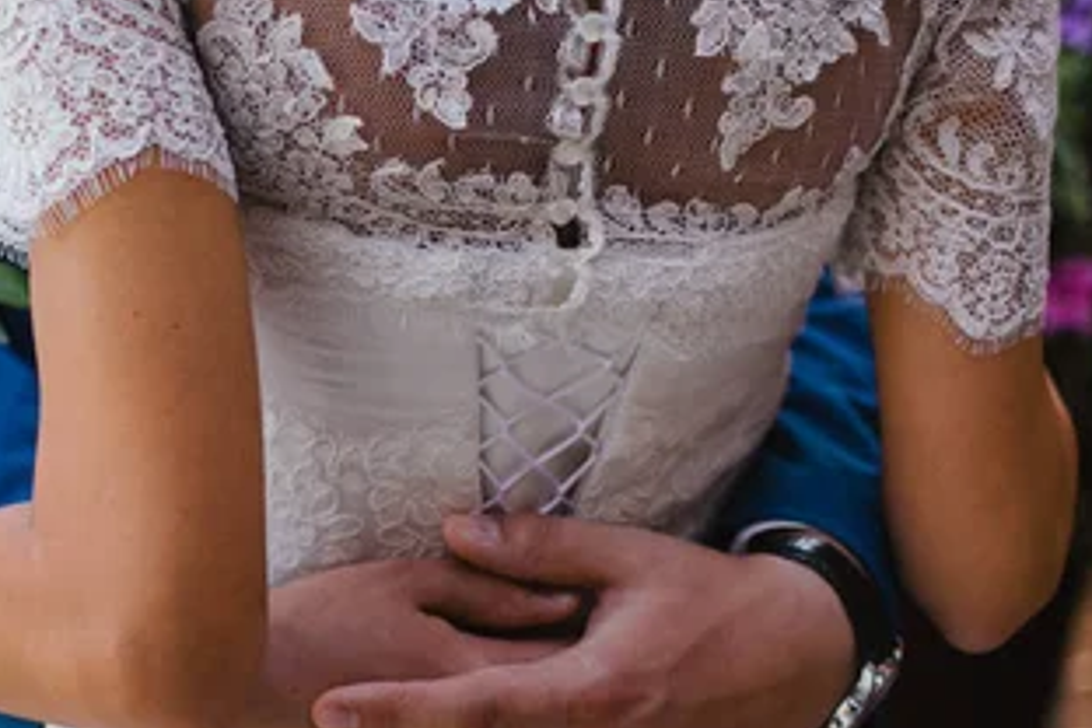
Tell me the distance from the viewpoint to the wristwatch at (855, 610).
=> 120.5cm
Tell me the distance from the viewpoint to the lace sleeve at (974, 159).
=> 112.1cm
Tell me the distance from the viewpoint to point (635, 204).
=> 108.6cm
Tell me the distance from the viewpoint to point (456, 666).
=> 113.5cm
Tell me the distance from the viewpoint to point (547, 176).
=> 107.2cm
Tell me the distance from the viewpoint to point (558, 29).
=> 104.3cm
